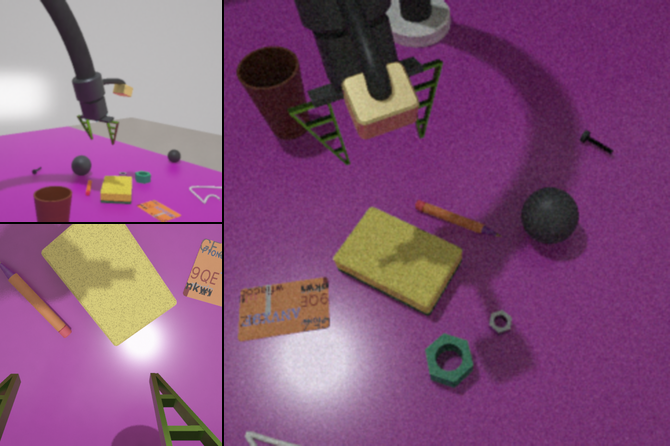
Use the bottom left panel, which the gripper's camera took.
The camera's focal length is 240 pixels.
> Could you check if the spot at pixel (38, 267) is closer to the camera than 9 centimetres? Write 1 for yes and 0 for no.
0
> camera to the sponge at pixel (109, 277) distance pls
I need it in cm. No need to be exact. Just the number.
20
> depth from camera for the pen at pixel (35, 301)
I need it in cm. No need to be exact. Just the number.
22
> Tell me how far into the scene the card at pixel (221, 276) sits, measured from the camera. I need it in cm. No need to be exact. Just the number.
23
